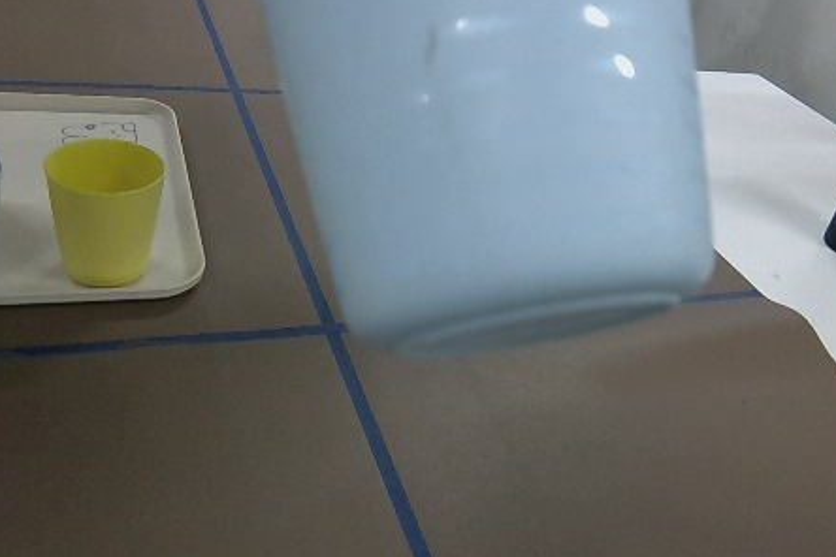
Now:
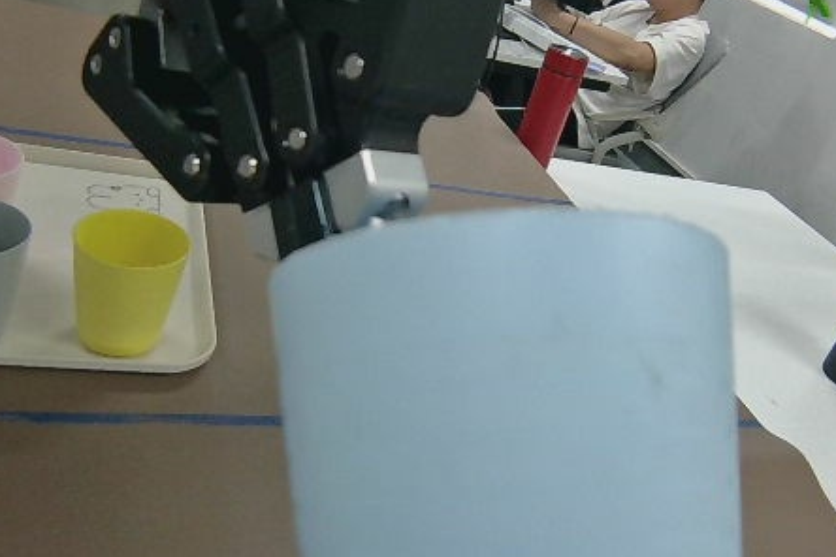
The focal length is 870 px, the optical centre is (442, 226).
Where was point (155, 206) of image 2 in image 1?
[131, 138]
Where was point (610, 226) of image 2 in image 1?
moved
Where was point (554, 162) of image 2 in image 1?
hidden
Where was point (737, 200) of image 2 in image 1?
[728, 85]
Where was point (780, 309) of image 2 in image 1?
[778, 187]
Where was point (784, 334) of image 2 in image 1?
[783, 210]
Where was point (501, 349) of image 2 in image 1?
moved
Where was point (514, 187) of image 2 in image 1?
hidden
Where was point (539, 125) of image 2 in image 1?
hidden
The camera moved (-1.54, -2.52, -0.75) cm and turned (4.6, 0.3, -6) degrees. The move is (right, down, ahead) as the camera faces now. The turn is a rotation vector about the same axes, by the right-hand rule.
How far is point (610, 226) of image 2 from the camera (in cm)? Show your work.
Match in image 1: it moved, so can't triangulate
Estimated depth: about 10.9 cm
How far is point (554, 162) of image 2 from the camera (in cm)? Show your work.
Match in image 1: hidden, so can't triangulate
Estimated depth: about 150.1 cm
